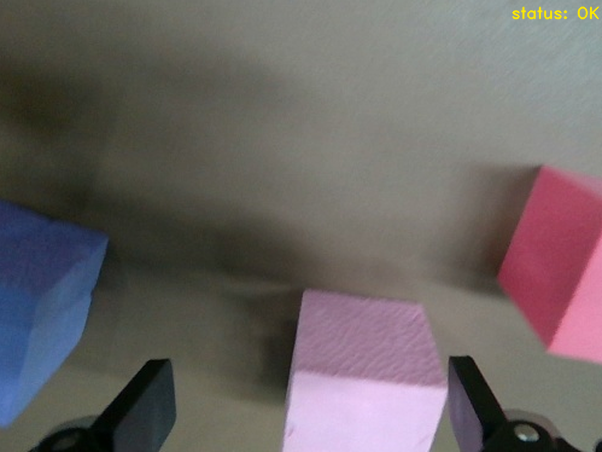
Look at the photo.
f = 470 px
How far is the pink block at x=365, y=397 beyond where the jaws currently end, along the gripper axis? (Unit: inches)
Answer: 0.2 in
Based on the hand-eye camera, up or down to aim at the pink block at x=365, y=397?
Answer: Down
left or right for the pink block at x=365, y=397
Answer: Right
